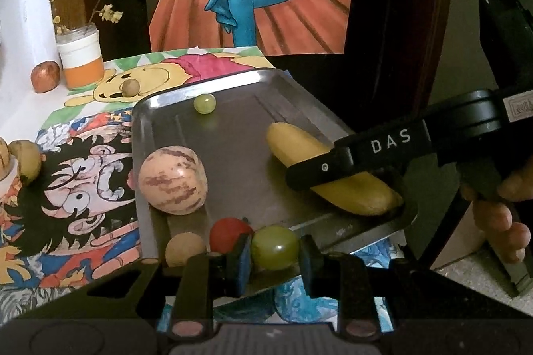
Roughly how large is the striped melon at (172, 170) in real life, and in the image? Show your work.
Actual span ≈ 4.8 cm
Endpoints: (172, 146), (172, 214)
Span in pixels = 214 - 146 = 68 px
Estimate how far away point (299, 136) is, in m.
0.234
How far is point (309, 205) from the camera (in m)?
0.230
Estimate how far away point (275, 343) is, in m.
0.054
